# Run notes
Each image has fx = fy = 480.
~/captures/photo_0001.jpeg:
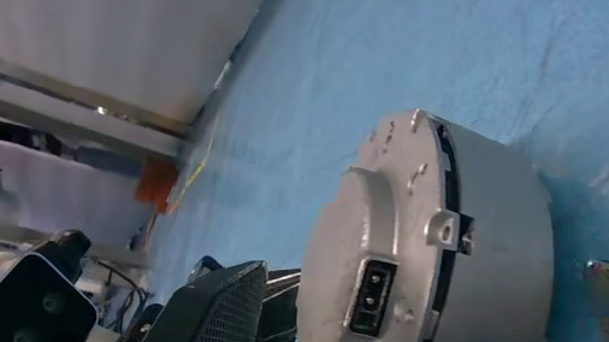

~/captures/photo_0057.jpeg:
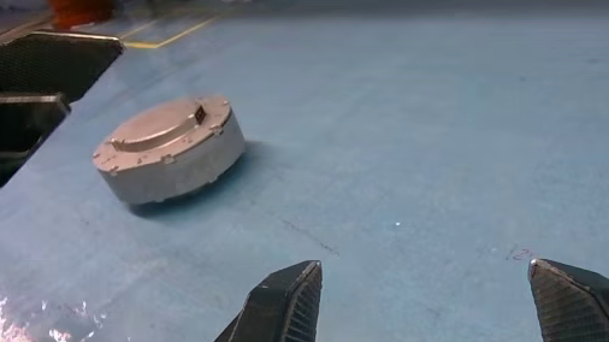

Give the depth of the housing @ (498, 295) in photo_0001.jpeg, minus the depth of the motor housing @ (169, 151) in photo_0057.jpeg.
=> -19.7 centimetres
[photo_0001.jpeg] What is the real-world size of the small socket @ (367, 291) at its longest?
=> About 1.7 centimetres
